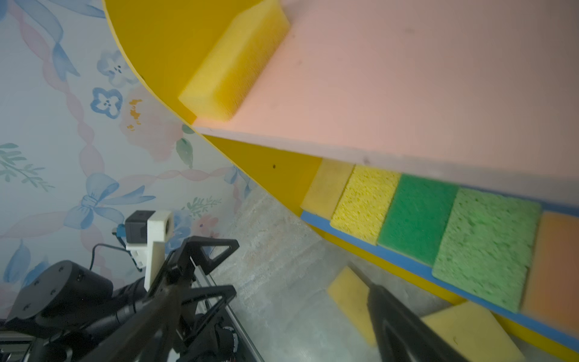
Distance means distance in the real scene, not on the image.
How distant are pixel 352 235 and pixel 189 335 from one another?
25.9 centimetres

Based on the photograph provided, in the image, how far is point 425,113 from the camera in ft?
0.278

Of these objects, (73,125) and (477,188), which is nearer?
(477,188)

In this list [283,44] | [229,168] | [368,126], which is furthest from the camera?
[229,168]

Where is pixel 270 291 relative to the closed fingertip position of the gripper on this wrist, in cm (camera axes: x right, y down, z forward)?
(-0.8, 21.8, 43.1)

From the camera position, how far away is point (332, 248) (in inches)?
19.19

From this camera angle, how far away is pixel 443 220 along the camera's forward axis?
0.852 feet

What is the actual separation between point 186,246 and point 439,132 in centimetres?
33.9

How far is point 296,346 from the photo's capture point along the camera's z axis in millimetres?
435

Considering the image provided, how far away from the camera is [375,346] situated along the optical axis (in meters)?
0.366

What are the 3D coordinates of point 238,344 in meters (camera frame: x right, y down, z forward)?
(-0.085, 0.375, 0.496)

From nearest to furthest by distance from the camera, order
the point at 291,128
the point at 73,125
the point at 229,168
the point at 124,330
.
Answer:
the point at 124,330 → the point at 291,128 → the point at 73,125 → the point at 229,168

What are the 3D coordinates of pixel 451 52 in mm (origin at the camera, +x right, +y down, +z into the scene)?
(80, -54, 91)

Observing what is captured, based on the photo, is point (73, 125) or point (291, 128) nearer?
point (291, 128)

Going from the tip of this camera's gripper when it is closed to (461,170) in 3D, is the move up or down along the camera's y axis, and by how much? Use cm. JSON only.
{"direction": "up", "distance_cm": 5.4}

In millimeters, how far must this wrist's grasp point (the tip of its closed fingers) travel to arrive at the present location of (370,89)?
111

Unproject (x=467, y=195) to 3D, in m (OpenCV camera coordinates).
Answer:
(0.248, 0.017, 0.259)

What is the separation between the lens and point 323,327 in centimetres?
42.4

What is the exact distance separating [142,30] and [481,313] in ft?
1.738

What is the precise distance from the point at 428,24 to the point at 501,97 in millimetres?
59

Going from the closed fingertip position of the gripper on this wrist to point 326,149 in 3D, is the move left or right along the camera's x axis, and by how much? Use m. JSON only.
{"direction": "right", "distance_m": 0.029}

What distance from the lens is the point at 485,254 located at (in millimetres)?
226

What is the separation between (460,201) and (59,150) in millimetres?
721

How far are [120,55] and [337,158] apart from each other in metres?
0.562

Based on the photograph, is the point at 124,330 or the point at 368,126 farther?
the point at 368,126

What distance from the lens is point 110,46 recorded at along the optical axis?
1.425 feet

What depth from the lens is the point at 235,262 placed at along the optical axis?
0.630 meters
